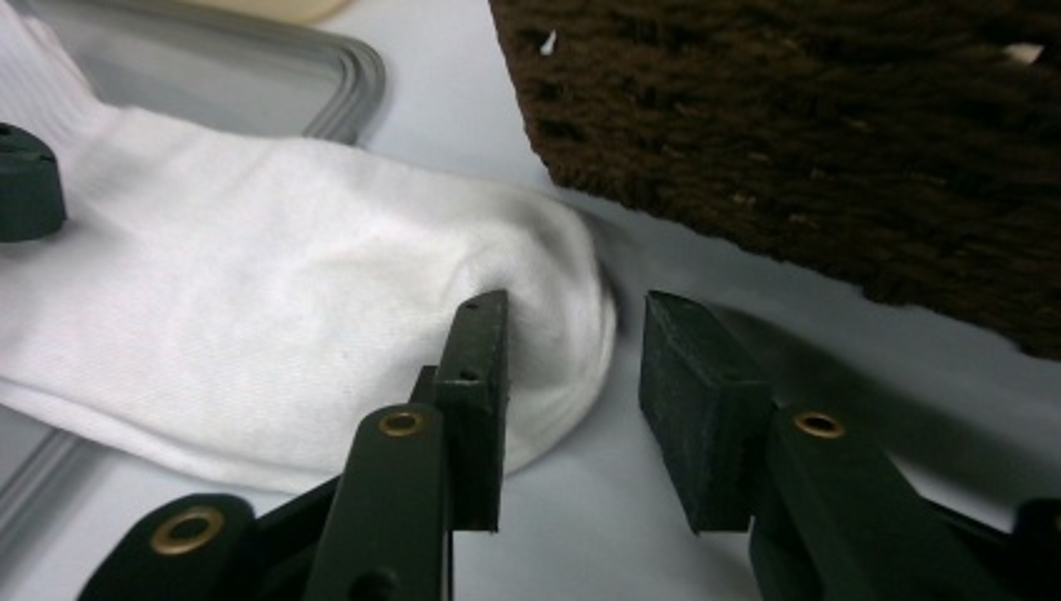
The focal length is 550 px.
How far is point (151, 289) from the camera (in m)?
0.117
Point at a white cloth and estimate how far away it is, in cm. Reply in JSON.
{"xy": [231, 306], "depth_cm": 11.0}
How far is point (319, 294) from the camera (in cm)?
10.6
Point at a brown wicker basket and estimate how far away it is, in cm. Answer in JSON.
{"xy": [827, 128], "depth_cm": 8.8}
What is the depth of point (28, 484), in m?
0.125
